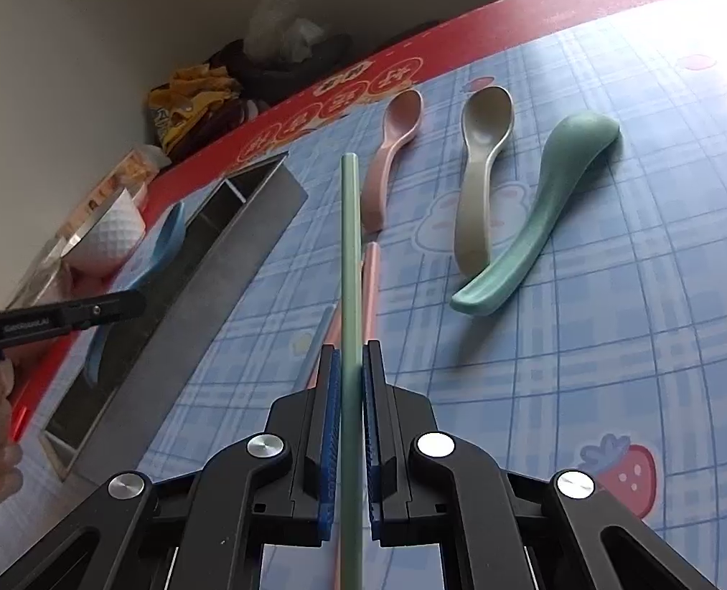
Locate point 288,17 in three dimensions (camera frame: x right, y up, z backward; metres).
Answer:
(-0.201, 0.748, -1.019)

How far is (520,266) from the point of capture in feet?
0.58

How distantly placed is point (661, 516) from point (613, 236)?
0.375 ft

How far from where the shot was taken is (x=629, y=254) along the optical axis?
153mm

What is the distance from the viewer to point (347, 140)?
0.39 metres

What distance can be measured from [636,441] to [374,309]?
0.452ft

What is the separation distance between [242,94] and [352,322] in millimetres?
1120

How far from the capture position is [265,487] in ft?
0.25

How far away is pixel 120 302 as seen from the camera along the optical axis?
0.831 ft

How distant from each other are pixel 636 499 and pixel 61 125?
3.923ft

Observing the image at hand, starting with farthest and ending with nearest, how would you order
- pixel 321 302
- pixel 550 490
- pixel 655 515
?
pixel 321 302 → pixel 655 515 → pixel 550 490

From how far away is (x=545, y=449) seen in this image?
12.9cm

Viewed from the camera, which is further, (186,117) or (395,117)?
(186,117)

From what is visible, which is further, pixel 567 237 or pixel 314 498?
pixel 567 237

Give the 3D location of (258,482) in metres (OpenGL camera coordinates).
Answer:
(-0.019, -0.034, -0.074)

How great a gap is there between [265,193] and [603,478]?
0.933 feet

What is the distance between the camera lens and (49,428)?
0.850ft

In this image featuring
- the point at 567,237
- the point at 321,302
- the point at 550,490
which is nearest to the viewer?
the point at 550,490

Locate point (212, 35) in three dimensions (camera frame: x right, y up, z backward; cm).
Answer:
(-51.9, 88.2, -126.7)

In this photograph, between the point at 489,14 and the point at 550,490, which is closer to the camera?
the point at 550,490

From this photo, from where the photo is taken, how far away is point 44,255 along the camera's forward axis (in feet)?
2.26

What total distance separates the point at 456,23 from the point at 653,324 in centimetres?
50.0

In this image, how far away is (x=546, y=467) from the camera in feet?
0.41
